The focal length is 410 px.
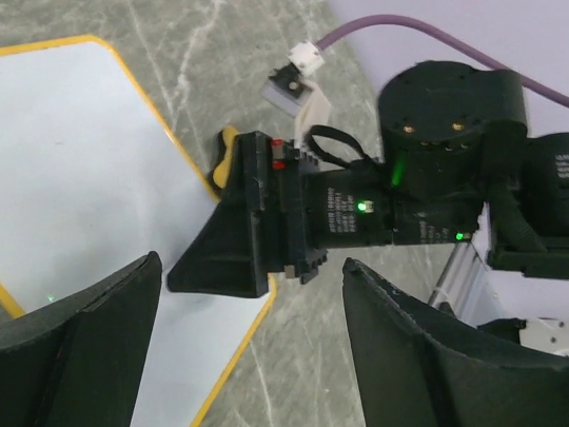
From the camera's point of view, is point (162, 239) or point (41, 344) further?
point (162, 239)

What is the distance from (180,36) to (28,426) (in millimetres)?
438

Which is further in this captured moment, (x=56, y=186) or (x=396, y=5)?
(x=396, y=5)

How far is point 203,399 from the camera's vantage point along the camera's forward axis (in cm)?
31.3

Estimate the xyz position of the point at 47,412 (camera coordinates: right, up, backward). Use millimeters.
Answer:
(-44, -37, -73)

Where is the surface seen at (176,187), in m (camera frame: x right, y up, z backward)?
(-0.100, 0.024, -0.379)

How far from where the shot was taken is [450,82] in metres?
0.209

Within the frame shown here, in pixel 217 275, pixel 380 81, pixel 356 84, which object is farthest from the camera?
pixel 380 81

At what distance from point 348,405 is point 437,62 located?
1.257 ft

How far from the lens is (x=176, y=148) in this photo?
389 millimetres

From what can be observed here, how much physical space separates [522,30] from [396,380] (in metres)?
0.664

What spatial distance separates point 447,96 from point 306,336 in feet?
1.026

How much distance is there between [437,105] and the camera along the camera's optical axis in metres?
0.204

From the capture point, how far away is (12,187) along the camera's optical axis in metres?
0.265

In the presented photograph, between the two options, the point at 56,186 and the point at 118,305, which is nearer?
the point at 118,305

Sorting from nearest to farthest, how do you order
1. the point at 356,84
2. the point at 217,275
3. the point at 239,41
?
1. the point at 217,275
2. the point at 239,41
3. the point at 356,84

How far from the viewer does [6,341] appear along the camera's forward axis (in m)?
0.071

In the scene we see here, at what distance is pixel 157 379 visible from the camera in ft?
0.953

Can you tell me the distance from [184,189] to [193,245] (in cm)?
12.1

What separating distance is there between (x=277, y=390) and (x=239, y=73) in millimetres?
352

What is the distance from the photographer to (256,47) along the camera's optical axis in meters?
0.520

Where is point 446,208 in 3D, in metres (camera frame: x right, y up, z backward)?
(0.097, 0.003, -0.253)

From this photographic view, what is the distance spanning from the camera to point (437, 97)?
0.677 feet
